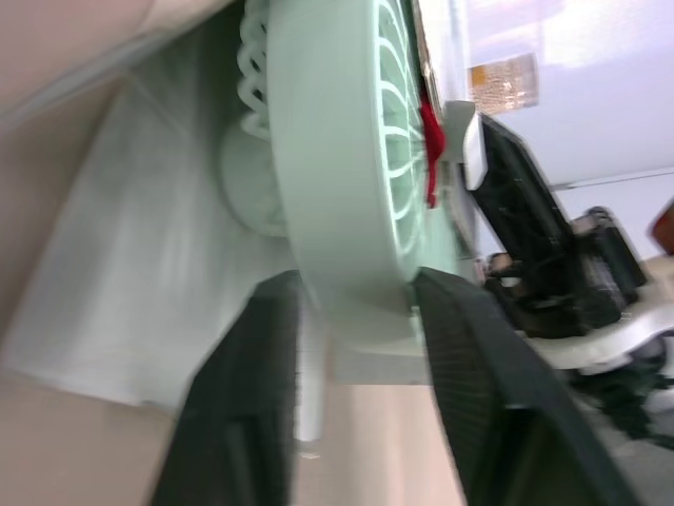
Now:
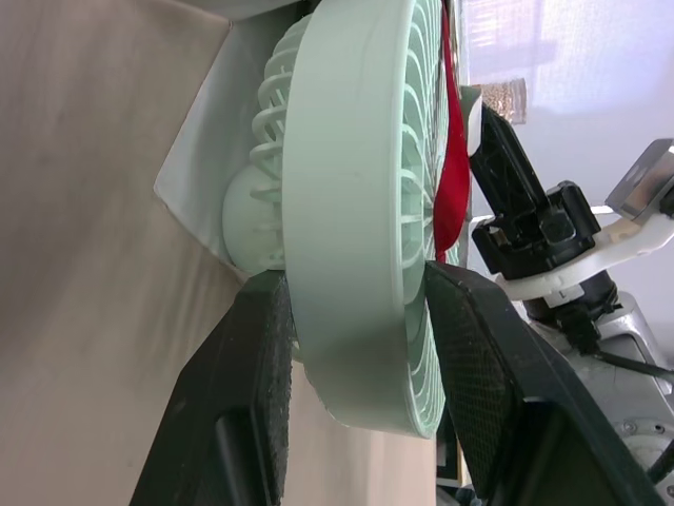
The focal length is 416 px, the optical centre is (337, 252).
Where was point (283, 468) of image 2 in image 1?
on the gripper
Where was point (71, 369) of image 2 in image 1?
out of view
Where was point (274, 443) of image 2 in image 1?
on the gripper
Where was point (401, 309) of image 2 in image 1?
moved
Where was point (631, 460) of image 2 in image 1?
on the gripper
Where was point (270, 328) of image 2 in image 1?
on the gripper
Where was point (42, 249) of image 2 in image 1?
out of view
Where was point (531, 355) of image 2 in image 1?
on the gripper
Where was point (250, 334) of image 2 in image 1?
on the gripper
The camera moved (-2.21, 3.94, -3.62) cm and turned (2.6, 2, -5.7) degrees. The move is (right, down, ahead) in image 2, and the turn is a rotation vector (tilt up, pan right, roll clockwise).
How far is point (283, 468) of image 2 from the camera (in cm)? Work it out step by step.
Same point in image 1: it moves with the camera, so can't triangulate
Depth ≈ 7.2 cm
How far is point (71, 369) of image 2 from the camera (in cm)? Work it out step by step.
Same point in image 1: out of view, so can't triangulate
Depth ≈ 11.0 cm
